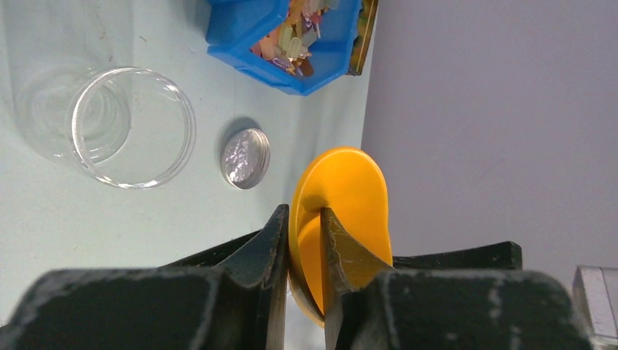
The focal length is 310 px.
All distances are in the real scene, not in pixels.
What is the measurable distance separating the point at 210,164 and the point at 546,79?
68.3cm

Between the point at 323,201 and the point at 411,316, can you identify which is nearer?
the point at 411,316

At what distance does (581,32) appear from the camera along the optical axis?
1.973ft

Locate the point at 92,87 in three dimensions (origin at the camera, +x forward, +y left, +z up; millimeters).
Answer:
(260, 183, 74)

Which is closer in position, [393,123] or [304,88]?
[304,88]

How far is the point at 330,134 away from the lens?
642mm

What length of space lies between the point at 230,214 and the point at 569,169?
0.675 meters

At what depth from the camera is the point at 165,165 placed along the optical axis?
340 mm

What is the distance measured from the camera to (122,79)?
0.939 ft

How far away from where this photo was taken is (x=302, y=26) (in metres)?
0.401

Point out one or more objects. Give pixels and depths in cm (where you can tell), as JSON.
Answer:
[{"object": "clear empty jar", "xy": [131, 127]}, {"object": "round silver lid", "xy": [246, 157], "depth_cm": 44.2}]

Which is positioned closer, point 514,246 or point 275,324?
point 275,324

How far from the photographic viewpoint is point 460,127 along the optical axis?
0.736 metres

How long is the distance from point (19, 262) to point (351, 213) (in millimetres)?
272

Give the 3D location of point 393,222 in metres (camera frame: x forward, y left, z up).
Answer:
(0.856, -0.226, -0.128)

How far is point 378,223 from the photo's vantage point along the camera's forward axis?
0.161 metres

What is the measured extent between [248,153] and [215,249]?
139 mm

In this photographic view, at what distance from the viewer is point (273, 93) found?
0.469 metres
